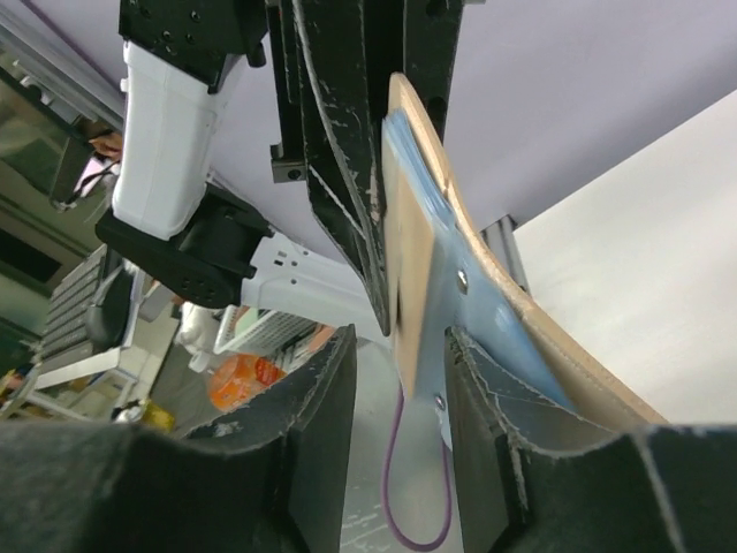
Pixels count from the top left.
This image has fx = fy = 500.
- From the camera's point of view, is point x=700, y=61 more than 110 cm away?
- No.
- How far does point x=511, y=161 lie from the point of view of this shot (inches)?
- 28.0 in.
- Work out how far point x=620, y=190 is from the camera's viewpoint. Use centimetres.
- I'd estimate 62.2 cm.
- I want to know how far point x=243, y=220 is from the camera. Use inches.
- That's 18.3 in.
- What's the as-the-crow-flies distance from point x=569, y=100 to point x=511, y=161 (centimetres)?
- Somewhere around 11.2 cm.
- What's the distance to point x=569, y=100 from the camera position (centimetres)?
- Close to 64.4 cm.
